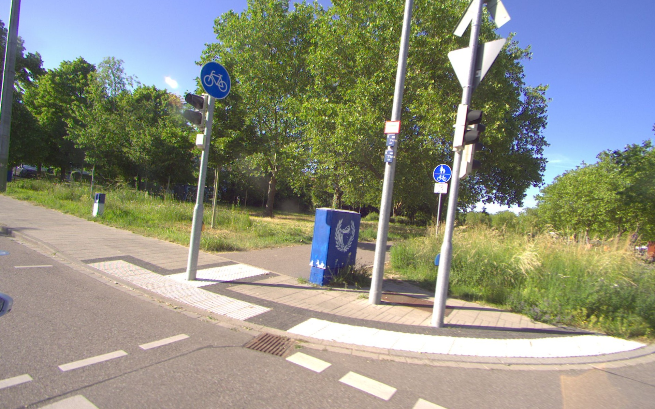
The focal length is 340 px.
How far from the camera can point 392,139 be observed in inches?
217

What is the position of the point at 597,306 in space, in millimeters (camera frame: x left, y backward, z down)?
(-4687, -5873, 1560)

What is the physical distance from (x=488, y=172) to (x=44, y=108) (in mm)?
36373

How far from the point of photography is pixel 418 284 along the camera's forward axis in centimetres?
738

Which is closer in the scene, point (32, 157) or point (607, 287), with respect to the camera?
point (607, 287)

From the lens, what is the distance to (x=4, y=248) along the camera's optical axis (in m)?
6.82

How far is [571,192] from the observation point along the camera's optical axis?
43.1m

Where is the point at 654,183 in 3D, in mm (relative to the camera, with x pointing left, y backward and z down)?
(-26709, -27659, -2416)

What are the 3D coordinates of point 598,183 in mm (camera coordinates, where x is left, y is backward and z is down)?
(-35323, -44082, -3791)

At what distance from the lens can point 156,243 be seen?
351 inches

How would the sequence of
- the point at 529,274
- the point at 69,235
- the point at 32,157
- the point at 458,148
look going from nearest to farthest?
the point at 458,148
the point at 529,274
the point at 69,235
the point at 32,157

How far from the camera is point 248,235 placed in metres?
11.7

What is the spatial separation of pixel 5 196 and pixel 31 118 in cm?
1249

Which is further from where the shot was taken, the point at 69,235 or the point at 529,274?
the point at 69,235

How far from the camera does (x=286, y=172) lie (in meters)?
17.1

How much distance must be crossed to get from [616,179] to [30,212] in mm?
48215

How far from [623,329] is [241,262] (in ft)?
23.4

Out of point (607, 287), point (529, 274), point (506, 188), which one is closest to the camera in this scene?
point (607, 287)

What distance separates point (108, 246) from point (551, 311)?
9.26 metres

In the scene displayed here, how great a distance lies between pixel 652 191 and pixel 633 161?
11.7 feet

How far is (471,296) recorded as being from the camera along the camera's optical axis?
659cm

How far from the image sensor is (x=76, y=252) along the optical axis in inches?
276

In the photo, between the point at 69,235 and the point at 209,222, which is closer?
the point at 69,235
